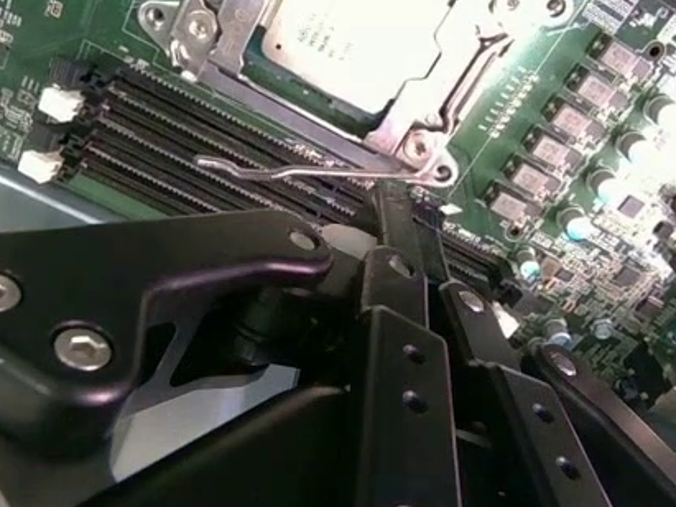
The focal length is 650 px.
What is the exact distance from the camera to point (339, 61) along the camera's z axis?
0.583 feet

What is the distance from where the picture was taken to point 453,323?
0.381ft

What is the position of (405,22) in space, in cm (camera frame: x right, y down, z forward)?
(1.8, -6.1, 17.3)

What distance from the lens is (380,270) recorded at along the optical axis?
11.6 centimetres

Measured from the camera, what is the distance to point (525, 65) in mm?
185

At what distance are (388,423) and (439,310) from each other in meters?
0.048

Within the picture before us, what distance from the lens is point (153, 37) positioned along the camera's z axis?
183 mm

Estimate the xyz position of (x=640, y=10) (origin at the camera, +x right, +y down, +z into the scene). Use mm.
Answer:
(83, -67, 177)

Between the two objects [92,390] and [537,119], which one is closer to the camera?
[92,390]

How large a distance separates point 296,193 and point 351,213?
0.018 m

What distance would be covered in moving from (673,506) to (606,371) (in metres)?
0.155

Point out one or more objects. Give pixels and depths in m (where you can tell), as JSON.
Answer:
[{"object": "thin wire locking lever", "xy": [277, 173]}, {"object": "green motherboard", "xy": [22, 33], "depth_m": 0.184}, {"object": "cpu cover", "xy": [458, 51], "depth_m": 0.177}]

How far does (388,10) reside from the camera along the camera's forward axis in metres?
0.171

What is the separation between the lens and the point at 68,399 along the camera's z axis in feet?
0.217

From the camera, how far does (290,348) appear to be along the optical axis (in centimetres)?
11.0

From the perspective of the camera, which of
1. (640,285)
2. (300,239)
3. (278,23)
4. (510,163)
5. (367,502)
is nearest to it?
(367,502)

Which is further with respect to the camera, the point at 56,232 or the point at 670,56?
the point at 670,56

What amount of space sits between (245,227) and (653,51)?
0.455 ft
